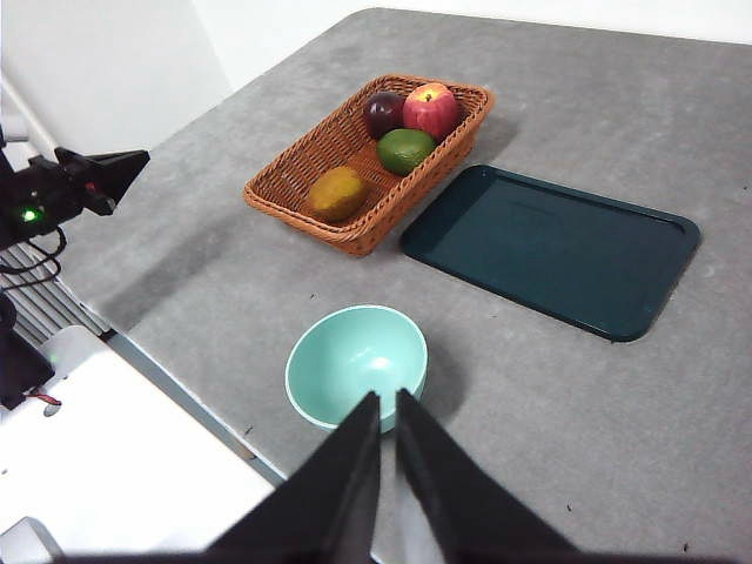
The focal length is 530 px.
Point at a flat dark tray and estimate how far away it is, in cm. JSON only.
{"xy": [551, 248], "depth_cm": 53.8}
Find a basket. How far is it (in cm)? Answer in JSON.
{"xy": [370, 159], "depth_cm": 70.0}
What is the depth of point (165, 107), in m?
1.533
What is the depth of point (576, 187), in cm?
59.3
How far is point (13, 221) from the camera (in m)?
0.481
